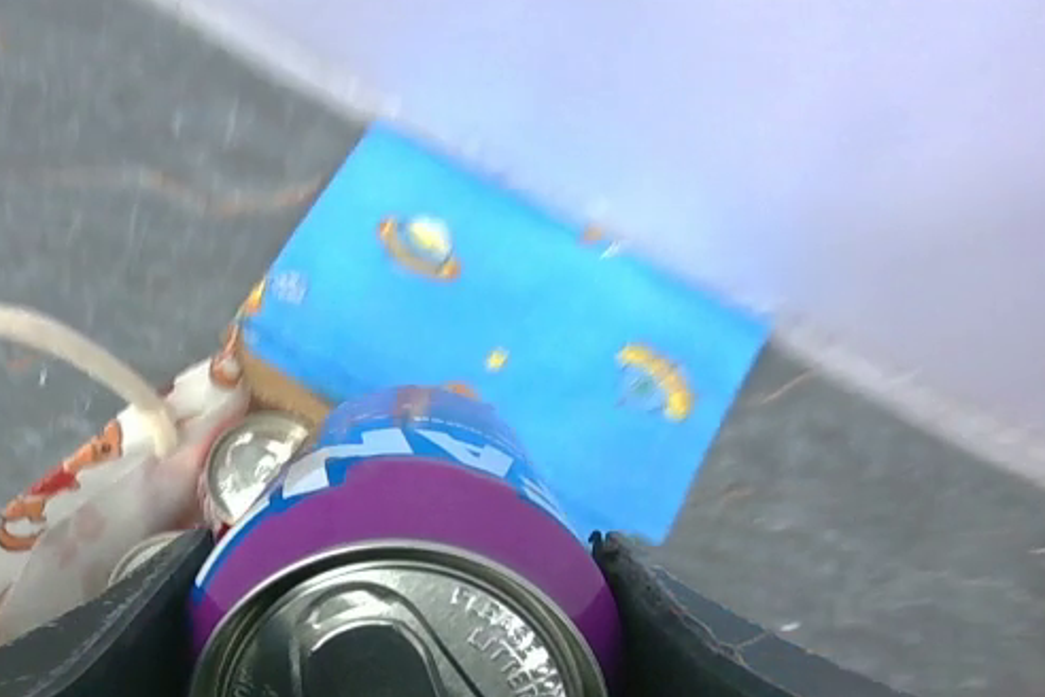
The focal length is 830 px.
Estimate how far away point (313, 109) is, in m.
0.561
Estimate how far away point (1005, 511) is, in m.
0.492
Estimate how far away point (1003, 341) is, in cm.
44.7
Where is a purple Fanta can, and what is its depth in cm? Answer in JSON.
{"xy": [406, 630], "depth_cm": 10.0}
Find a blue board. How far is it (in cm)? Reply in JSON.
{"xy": [421, 275], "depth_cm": 51.2}
